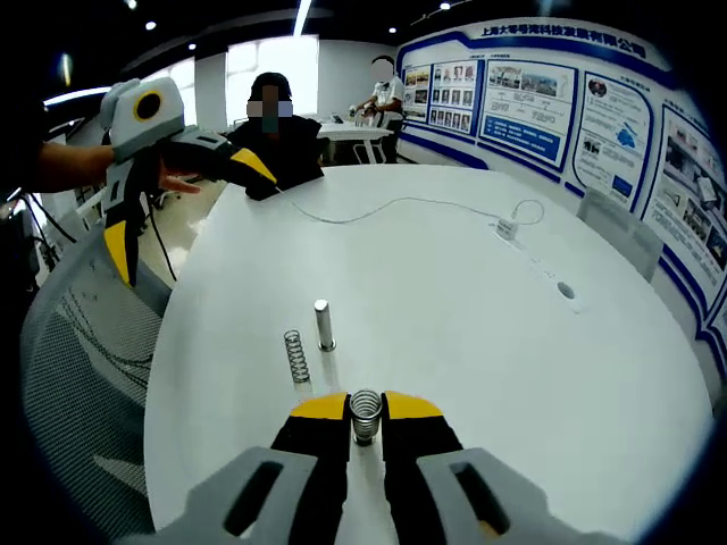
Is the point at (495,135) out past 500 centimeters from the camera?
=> no
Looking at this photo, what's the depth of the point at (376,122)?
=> It's about 223.3 centimeters away.
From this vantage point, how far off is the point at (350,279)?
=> Maybe 30.2 centimeters.
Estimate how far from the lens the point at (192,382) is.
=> The depth is 17.5 centimeters.
